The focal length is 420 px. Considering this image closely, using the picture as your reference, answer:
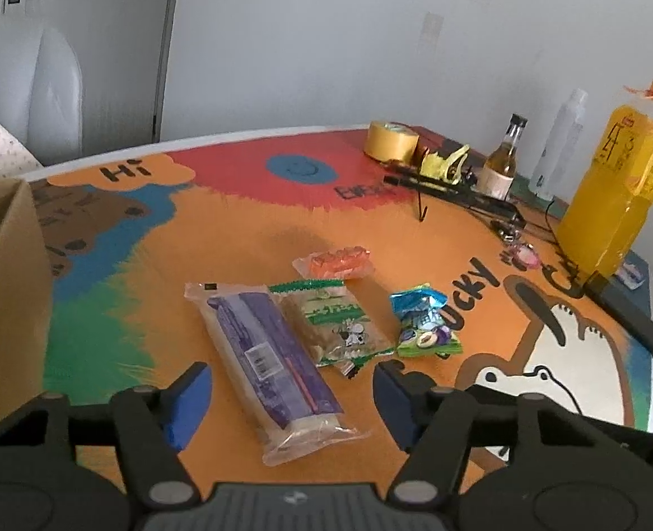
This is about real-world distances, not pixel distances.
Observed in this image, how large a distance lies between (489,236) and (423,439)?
48.3 cm

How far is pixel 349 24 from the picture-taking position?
1.062 metres

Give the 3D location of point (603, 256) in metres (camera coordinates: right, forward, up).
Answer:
(0.393, 0.495, 0.014)

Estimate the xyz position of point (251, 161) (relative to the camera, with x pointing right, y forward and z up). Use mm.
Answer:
(-95, 522, 135)

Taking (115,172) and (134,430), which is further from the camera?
(115,172)

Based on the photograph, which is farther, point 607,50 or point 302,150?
point 607,50

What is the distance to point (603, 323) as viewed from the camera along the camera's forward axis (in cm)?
41.9

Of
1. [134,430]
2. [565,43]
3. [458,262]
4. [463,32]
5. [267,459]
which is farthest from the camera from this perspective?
[463,32]

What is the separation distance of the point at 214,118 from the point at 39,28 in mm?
947

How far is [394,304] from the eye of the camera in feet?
1.029

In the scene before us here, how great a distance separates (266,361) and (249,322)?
3.2cm

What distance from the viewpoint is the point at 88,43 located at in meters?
1.421

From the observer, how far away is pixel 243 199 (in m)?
0.431

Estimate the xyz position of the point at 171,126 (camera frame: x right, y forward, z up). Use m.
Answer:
(-0.743, 1.857, 0.680)

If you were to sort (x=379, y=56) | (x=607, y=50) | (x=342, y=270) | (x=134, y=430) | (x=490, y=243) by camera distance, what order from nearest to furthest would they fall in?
(x=134, y=430) < (x=342, y=270) < (x=490, y=243) < (x=607, y=50) < (x=379, y=56)

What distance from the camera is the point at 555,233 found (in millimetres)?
577

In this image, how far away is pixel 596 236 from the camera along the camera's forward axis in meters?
0.496

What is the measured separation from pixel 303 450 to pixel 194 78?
5.862 ft

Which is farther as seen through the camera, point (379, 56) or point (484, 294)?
point (379, 56)

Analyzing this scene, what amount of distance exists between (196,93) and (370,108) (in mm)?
924

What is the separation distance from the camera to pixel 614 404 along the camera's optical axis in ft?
1.008

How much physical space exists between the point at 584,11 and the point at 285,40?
928 mm

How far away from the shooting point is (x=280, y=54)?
4.164ft
